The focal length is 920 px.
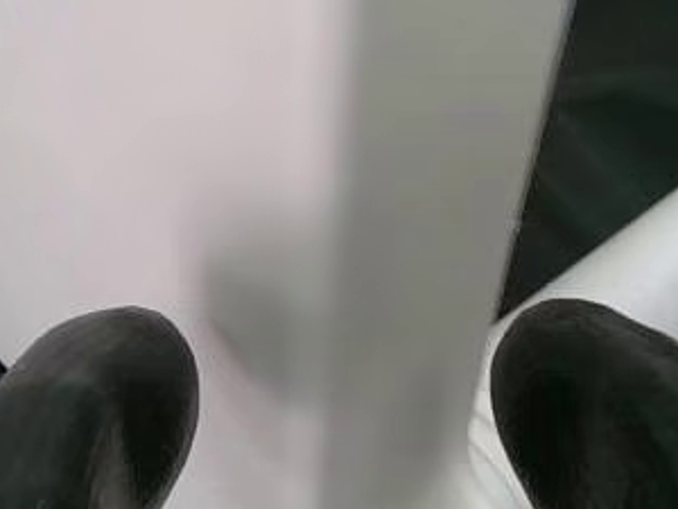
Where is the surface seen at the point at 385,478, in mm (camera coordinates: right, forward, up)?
(6, 132, -32)

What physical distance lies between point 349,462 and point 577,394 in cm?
4.5

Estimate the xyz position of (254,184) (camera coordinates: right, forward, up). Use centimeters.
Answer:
(-0.9, 9.4, 0.7)

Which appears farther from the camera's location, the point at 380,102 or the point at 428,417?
the point at 428,417

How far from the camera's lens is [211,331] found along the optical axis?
0.123m

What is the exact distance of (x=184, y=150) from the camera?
10.3 cm

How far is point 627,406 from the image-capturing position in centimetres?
7.5

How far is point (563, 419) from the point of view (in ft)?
0.285

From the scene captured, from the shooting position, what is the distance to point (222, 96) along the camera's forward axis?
0.300 ft

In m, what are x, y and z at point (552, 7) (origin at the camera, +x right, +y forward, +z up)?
(0.021, 0.093, 0.024)

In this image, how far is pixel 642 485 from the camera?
0.238 ft

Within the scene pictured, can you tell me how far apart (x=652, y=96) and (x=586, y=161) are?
44mm

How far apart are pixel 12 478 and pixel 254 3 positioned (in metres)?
0.046

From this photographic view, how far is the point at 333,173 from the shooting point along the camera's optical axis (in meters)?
0.088

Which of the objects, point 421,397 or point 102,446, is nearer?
point 102,446

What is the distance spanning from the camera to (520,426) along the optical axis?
0.316 feet

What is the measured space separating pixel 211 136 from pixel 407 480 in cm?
6.5

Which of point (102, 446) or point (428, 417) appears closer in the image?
point (102, 446)

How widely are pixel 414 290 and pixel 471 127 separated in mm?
20

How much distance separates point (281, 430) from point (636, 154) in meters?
0.205

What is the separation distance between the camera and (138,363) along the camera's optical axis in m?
0.084
